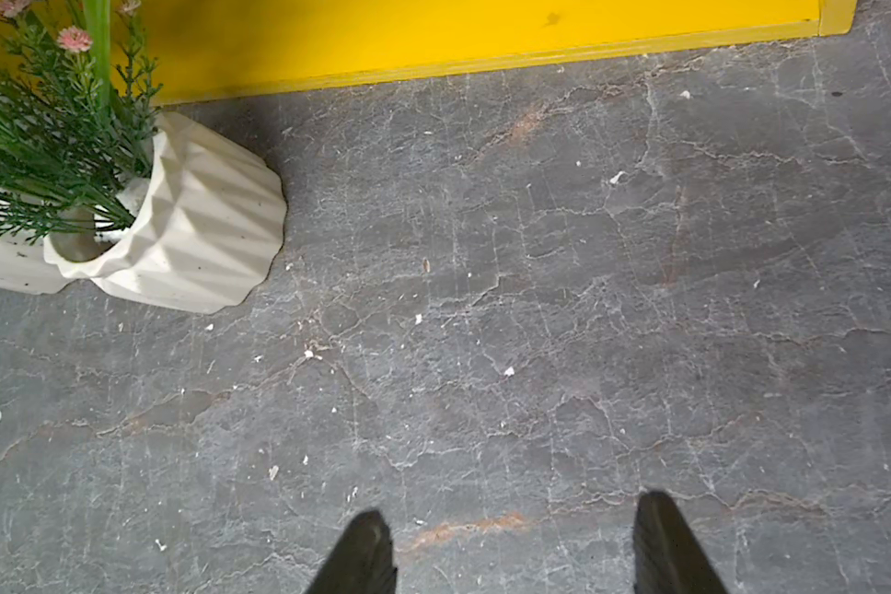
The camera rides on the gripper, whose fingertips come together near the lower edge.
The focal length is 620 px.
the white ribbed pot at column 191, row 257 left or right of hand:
left
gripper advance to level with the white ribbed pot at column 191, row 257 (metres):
0.195
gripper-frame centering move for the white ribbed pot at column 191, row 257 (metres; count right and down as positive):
(-0.151, 0.066)
